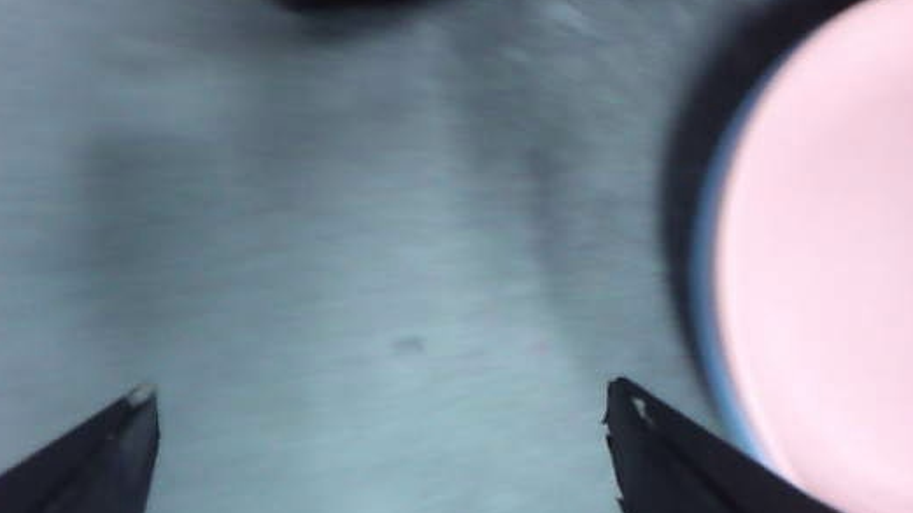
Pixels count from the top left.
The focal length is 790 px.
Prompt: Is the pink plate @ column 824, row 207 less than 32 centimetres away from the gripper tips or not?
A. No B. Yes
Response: B

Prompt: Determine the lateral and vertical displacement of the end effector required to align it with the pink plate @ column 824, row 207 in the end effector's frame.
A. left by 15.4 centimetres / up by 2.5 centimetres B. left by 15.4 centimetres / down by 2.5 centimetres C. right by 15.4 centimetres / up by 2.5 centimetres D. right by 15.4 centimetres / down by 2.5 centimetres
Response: D

